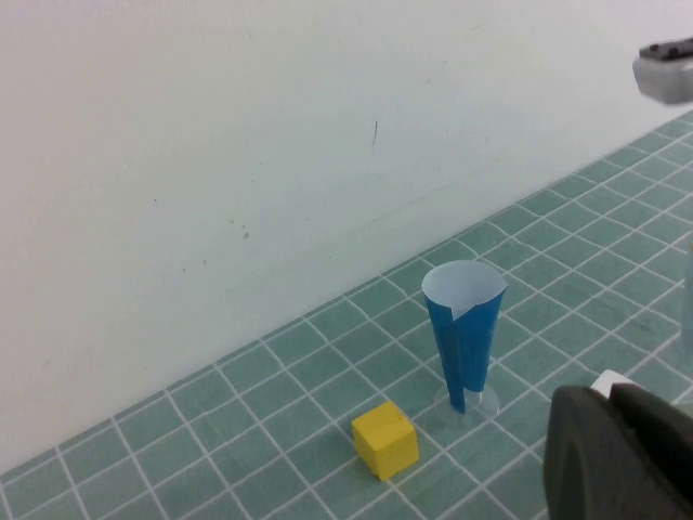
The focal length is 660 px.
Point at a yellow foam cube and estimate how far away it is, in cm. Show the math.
Position in the image: (383, 433)
Edge pixels: (369, 412), (402, 468)
Size in the image = √((402 - 369)² + (468 - 412)²) = 65 px
Real size ≈ 4.9 cm
Distance = focal length · real size / size in the image = 660 · 4.9 / 65 = 49.8 cm
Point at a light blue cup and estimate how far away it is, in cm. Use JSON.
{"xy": [462, 289], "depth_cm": 48.9}
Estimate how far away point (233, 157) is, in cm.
56.4
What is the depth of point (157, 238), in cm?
55.7
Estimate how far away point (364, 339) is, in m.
0.644
